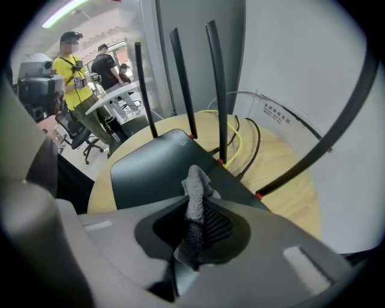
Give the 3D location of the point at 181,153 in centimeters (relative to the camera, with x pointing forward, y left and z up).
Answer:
(15.5, 2.0, -0.1)

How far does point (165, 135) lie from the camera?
18.6cm

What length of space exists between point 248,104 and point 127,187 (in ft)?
1.512

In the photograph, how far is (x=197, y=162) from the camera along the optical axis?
0.141 m

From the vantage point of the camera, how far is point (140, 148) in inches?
6.67

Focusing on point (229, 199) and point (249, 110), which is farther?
point (249, 110)

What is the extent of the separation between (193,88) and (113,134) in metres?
0.615

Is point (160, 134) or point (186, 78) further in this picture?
point (160, 134)

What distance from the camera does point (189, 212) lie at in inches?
3.61

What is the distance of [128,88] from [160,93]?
79.7cm

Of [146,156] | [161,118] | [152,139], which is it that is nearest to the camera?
[146,156]

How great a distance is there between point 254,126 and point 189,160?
25.7 centimetres

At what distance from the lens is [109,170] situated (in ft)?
0.631

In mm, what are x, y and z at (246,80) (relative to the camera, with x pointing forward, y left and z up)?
(264, -208, 280)

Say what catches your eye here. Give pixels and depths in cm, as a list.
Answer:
- grey cloth (195, 184): 10.3 cm

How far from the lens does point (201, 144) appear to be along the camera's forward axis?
227mm

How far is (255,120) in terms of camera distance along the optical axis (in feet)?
1.028

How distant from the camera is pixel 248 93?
0.949 feet
